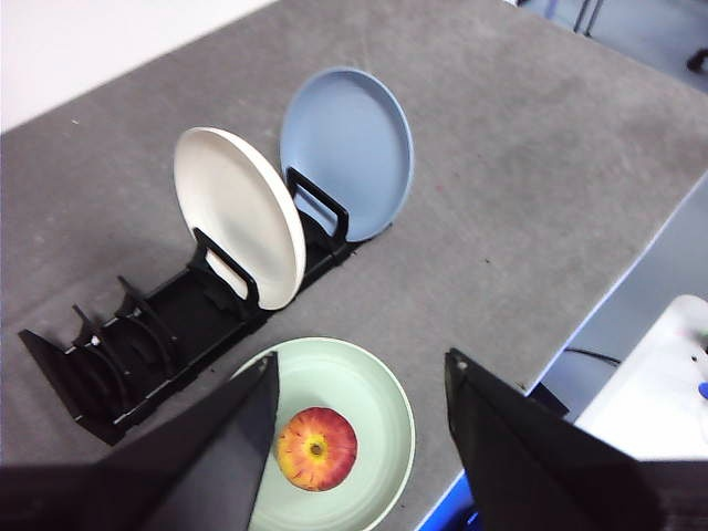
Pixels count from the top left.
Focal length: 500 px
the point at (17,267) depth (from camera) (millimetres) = 613
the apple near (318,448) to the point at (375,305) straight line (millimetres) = 199
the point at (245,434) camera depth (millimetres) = 109
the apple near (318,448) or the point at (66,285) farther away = point at (66,285)
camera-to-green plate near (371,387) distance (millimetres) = 524
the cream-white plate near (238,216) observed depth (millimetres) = 550
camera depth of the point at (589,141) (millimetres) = 740
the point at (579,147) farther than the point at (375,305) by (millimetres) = 145
